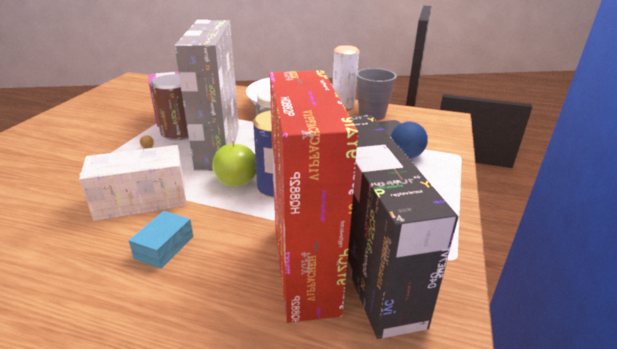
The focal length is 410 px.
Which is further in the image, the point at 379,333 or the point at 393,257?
the point at 379,333

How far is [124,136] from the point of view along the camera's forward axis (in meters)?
0.810

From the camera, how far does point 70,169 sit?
27.64 inches

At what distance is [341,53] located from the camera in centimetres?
86.4

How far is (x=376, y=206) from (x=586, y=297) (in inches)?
18.26

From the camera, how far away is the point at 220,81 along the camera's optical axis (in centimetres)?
63.4

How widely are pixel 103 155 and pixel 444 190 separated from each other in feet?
1.725

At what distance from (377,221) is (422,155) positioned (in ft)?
1.339

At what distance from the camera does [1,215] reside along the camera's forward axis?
0.594 metres

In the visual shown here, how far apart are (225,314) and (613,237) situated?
1.776 feet

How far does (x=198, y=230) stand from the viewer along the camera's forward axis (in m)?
0.571

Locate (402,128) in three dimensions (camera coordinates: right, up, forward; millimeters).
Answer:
(165, 81, 717)

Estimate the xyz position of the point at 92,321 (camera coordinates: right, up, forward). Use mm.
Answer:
(-233, -158, 442)

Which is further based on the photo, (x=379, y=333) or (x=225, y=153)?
(x=225, y=153)

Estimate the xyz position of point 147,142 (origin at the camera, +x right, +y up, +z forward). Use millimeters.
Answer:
(-296, 58, 753)

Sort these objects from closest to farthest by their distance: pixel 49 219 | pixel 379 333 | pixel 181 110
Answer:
pixel 379 333, pixel 49 219, pixel 181 110

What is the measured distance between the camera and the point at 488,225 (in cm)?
197.8

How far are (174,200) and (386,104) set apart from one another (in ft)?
1.609

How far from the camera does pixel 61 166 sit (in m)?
0.710

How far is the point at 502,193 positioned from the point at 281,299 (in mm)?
2041

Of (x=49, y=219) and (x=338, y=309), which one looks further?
(x=49, y=219)

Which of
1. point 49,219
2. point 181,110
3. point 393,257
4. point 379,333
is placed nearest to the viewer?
point 393,257

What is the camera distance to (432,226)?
0.357 m
